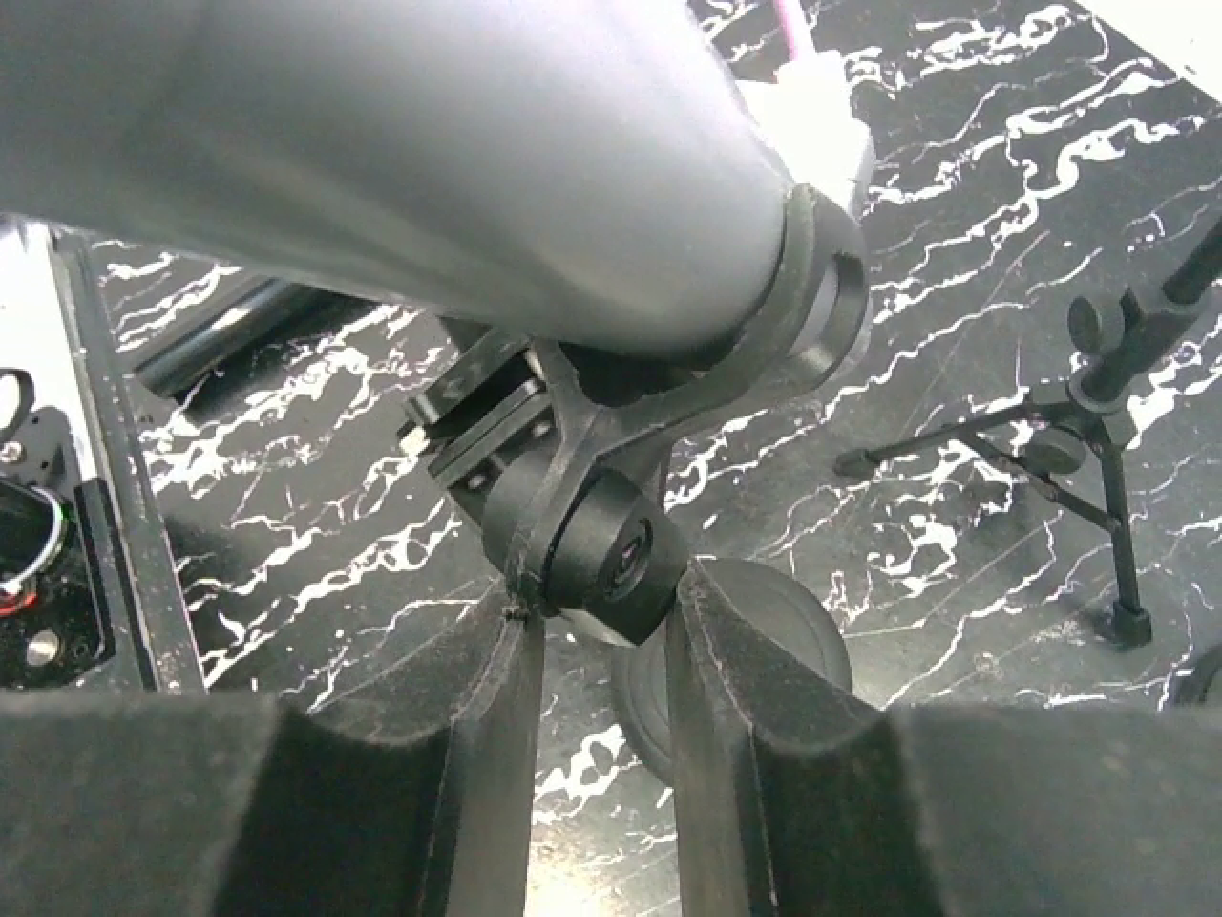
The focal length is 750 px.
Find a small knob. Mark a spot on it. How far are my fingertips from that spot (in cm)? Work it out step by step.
Where the fingertips would meet: pixel (604, 566), depth ≈ 14.9 cm
Small knob: pixel (1096, 319), depth ≈ 24.5 cm
Forward = object depth − fingertip depth = 24.5 − 14.9 = 9.6 cm
Right of the fingertips ≈ 16.2 cm
Down from the fingertips ≈ -6.8 cm
Distance = √(forward² + right² + down²) = √(9.6² + 16.2² + (-6.8)²) = 20.0 cm
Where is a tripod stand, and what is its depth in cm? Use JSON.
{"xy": [1135, 329], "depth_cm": 24.6}
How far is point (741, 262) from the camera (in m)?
0.096
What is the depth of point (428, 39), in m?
0.055
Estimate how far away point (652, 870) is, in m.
0.345
